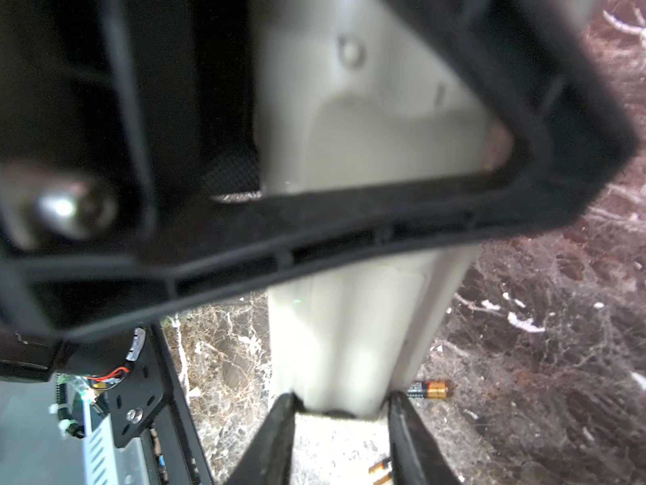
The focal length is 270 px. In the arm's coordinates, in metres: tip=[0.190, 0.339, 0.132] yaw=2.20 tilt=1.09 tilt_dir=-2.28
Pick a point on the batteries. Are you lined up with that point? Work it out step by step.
Batteries: pixel (428, 389)
Where the gripper would land if lowered vertically: (335, 407)
Offset right in the picture ≈ 0.019 m
Offset up in the picture ≈ 0.017 m
Picture right, in the arm's axes = (cos(yaw), sin(yaw)) = (cos(2.20), sin(2.20)) = (-0.589, 0.808)
Picture up, in the arm's axes = (-sin(yaw), cos(yaw)) = (-0.808, -0.589)
Move = offset right × picture right + offset up × picture up = 0.019 × (-0.589, 0.808) + 0.017 × (-0.808, -0.589) = (-0.025, 0.005) m
Goal = tip + move = (0.190, 0.339) + (-0.025, 0.005) = (0.165, 0.344) m
Length of the move = √((-0.025)² + 0.005²) = 0.025 m
Lined up (within 0.02 m)? 0.025 ≥ 0.02, so no
